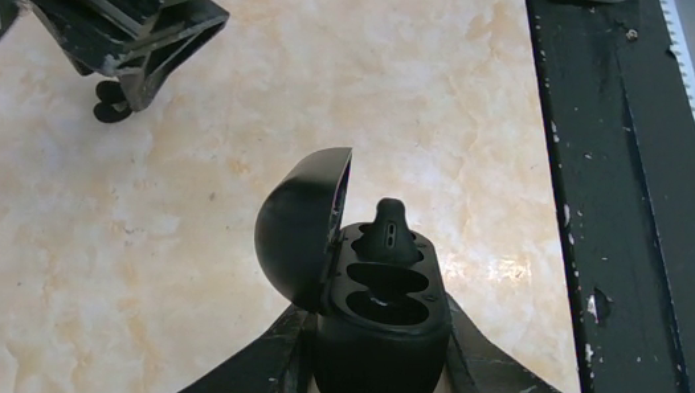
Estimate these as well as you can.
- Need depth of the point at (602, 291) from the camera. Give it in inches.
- 14in
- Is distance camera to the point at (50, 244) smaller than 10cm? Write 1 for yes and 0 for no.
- 0
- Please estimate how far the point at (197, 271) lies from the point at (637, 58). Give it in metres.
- 0.36m
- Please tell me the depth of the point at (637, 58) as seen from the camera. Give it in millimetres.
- 440mm
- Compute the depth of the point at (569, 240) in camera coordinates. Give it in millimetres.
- 365mm
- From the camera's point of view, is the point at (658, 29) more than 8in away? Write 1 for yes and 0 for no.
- 1
